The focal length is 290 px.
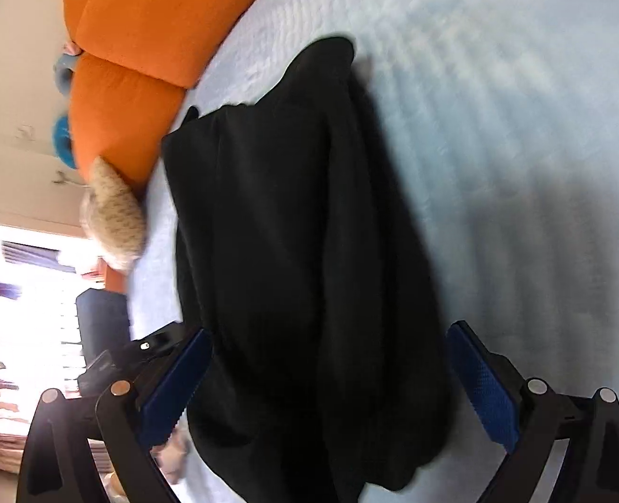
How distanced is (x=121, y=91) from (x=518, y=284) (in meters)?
0.941

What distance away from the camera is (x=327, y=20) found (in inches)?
10.38

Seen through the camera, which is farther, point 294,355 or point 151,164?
point 151,164

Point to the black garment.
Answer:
(302, 258)

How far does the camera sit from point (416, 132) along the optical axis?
0.523 ft

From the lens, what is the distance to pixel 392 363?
133mm

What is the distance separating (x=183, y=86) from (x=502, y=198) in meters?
0.829

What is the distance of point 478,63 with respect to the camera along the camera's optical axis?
0.128m

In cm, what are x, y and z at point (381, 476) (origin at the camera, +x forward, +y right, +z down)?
(12.3, 3.7, 12.7)

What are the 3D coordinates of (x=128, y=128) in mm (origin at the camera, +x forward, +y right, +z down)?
(716, -569, -371)

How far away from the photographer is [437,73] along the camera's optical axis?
151 millimetres

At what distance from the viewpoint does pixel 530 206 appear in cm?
10.5

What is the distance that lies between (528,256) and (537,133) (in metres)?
0.062

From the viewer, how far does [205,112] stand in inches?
21.61

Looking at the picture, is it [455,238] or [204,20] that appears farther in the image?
[204,20]

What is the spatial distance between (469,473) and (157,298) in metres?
0.760

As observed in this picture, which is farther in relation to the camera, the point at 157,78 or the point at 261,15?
the point at 157,78

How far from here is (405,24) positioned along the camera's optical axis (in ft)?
0.580
